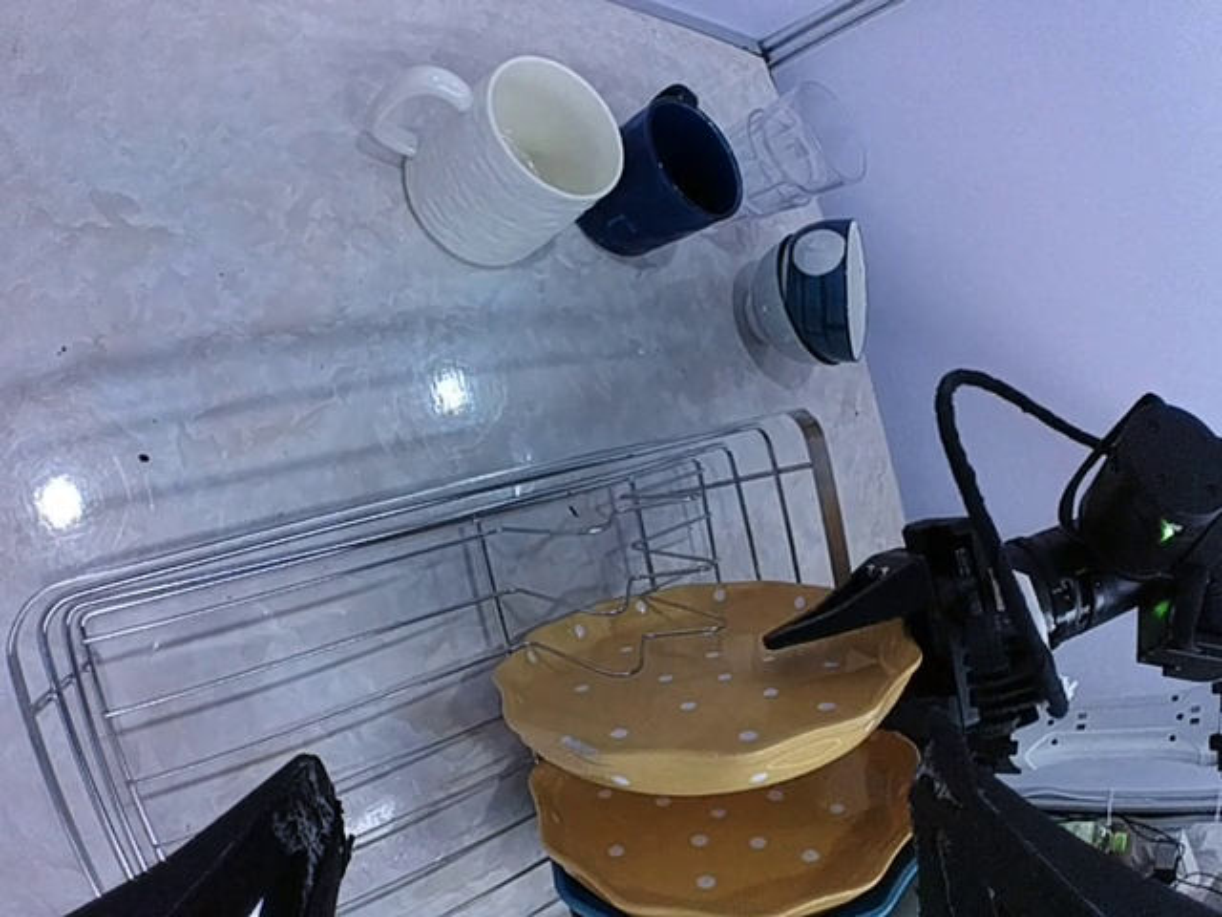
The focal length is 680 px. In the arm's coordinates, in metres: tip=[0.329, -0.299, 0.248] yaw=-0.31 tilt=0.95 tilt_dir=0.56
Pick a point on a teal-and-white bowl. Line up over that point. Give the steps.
Teal-and-white bowl: at (820, 291)
Spot straight below the gripper: (266, 666)
Offset right in the picture ≈ 0.330 m
Offset up in the picture ≈ 0.245 m
Picture right, in the arm's axes = (cos(yaw), sin(yaw)) = (cos(-0.31), sin(-0.31)) = (0.952, -0.305)
Picture up, in the arm's axes = (-sin(yaw), cos(yaw)) = (0.305, 0.952)
Move = offset right × picture right + offset up × picture up = 0.330 × (0.952, -0.305) + 0.245 × (0.305, 0.952) = (0.389, 0.133) m
New position = tip + move = (0.329, -0.299) + (0.389, 0.133) = (0.718, -0.166) m
Distance to move = √(0.389² + 0.133²) = 0.411 m
Lined up before moving (within 0.02 m)? 0.411 ≥ 0.02, so no
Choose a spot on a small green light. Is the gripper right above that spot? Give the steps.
Small green light: at (1165, 530)
Spot straight below the gripper: (266, 666)
Offset right in the picture ≈ 0.254 m
Offset up in the picture ≈ 0.042 m
Picture right, in the arm's axes = (cos(yaw), sin(yaw)) = (cos(-0.31), sin(-0.31)) = (0.952, -0.305)
Picture up, in the arm's axes = (-sin(yaw), cos(yaw)) = (0.305, 0.952)
Move = offset right × picture right + offset up × picture up = 0.254 × (0.952, -0.305) + 0.042 × (0.305, 0.952) = (0.255, -0.037) m
New position = tip + move = (0.329, -0.299) + (0.255, -0.037) = (0.584, -0.336) m
Distance to move = √(0.255² + (-0.037)²) = 0.258 m
Lined up (within 0.02 m)? 0.258 ≥ 0.02, so no
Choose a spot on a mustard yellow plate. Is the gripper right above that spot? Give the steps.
Mustard yellow plate: at (707, 690)
Spot straight below the gripper: (266, 666)
Offset right in the picture ≈ 0.146 m
Offset up in the picture ≈ -0.008 m
Picture right, in the arm's axes = (cos(yaw), sin(yaw)) = (cos(-0.31), sin(-0.31)) = (0.952, -0.305)
Picture up, in the arm's axes = (-sin(yaw), cos(yaw)) = (0.305, 0.952)
Move = offset right × picture right + offset up × picture up = 0.146 × (0.952, -0.305) + (-0.008) × (0.305, 0.952) = (0.137, -0.052) m
New position = tip + move = (0.329, -0.299) + (0.137, -0.052) = (0.466, -0.351) m
Distance to move = √(0.137² + (-0.052)²) = 0.147 m
Lined up (within 0.02 m)? 0.147 ≥ 0.02, so no
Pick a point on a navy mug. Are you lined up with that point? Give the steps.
Navy mug: at (667, 182)
Spot straight below the gripper: (266, 666)
Offset right in the picture ≈ 0.178 m
Offset up in the picture ≈ 0.269 m
Picture right, in the arm's axes = (cos(yaw), sin(yaw)) = (cos(-0.31), sin(-0.31)) = (0.952, -0.305)
Picture up, in the arm's axes = (-sin(yaw), cos(yaw)) = (0.305, 0.952)
Move = offset right × picture right + offset up × picture up = 0.178 × (0.952, -0.305) + 0.269 × (0.305, 0.952) = (0.252, 0.202) m
New position = tip + move = (0.329, -0.299) + (0.252, 0.202) = (0.581, -0.097) m
Distance to move = √(0.252² + 0.202²) = 0.323 m
Lined up (within 0.02 m)? 0.323 ≥ 0.02, so no
